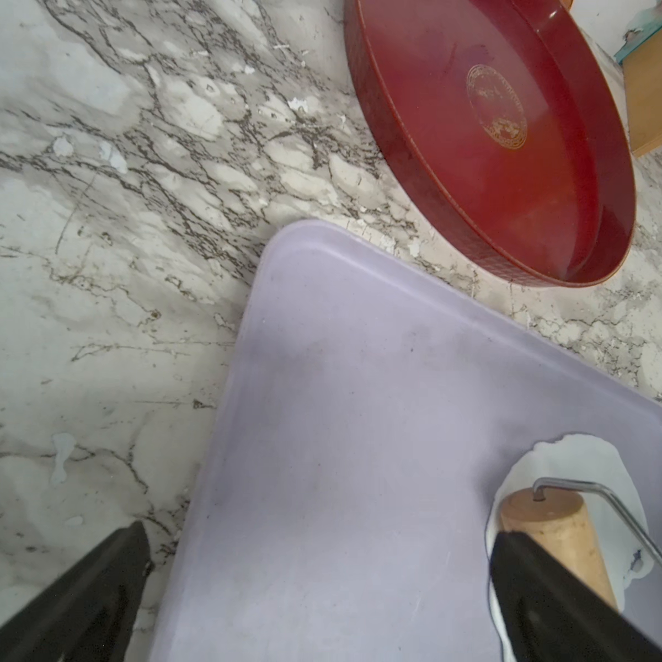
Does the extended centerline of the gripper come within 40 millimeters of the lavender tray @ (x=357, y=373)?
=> yep
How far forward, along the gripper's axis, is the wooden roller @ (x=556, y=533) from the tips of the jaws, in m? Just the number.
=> 0.054
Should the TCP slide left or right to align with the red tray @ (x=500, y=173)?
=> right
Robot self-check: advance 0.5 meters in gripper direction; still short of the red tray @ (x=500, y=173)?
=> nope
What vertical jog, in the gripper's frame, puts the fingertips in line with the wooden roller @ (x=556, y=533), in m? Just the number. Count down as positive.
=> 0.067
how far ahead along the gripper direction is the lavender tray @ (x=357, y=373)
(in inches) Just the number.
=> 3.8
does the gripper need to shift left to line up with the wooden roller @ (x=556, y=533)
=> nope
